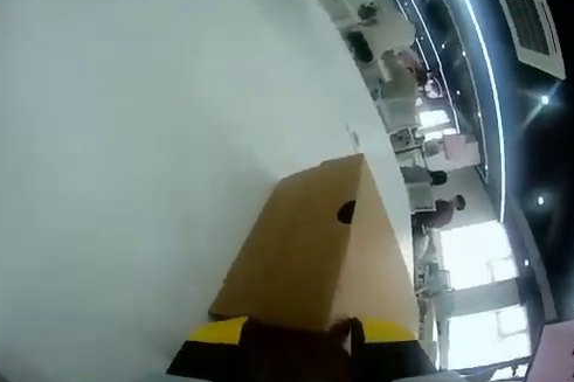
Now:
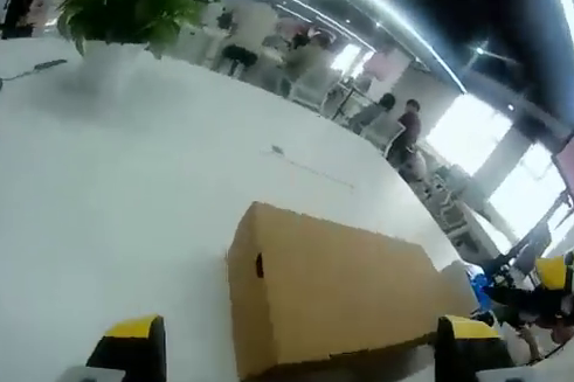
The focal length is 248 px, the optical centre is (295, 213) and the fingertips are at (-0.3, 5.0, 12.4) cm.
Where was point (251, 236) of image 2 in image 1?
[347, 183]
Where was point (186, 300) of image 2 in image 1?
[219, 203]
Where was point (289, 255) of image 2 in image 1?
[366, 221]
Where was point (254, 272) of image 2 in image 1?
[332, 215]
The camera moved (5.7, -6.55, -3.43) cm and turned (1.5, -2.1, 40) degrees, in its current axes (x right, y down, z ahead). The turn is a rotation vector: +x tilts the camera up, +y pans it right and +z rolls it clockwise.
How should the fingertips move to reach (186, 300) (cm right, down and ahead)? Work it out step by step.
In image 1: (219, 203)
Lens distortion: too large to triangulate
Estimated depth ≈ 22.4 cm
Right of the camera ≈ -11.2 cm
Down from the camera ≈ 9.0 cm
Offset = (right, down, depth) − fingertips = (-11.2, 9.0, 22.4) − (-0.3, 5.0, 12.4) = (-10.9, 4.0, 10.0) cm
Between the fingers? no
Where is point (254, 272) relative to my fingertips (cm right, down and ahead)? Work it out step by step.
In image 1: (332, 215)
Lens distortion: small
Corrected for the turn = (332, 215) rotated by (-1.5, 2.1, -40) degrees = (335, 194)
Disparity in x = 335 − 254 = 81 px
Pixels from centre = 335 − 295 = 40 px
Depth = (focal length × move right − pixels from centre × move ahead) ÷ disparity = (248 × 5.7 − 40 × (-3.43)) ÷ 81 = (1413.6 − (-137.2)) ÷ 81 = 1550.8 ÷ 81 = 19.1 cm
Right of the camera ≈ -3.3 cm
Down from the camera ≈ 4.7 cm
Offset = (right, down, depth) − fingertips = (-3.3, 4.7, 19.1) − (-0.3, 5.0, 12.4) = (-3.0, -0.3, 6.7) cm
Between the fingers? no
